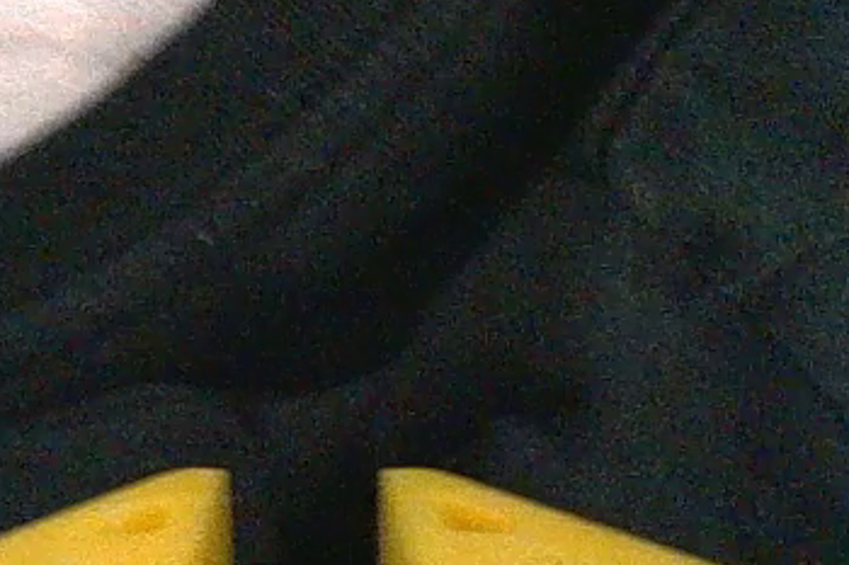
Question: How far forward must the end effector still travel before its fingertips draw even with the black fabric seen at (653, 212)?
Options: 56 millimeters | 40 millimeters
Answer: 40 millimeters

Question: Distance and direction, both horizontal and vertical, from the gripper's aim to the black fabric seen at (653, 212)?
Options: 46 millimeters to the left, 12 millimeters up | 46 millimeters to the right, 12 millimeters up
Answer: 46 millimeters to the right, 12 millimeters up

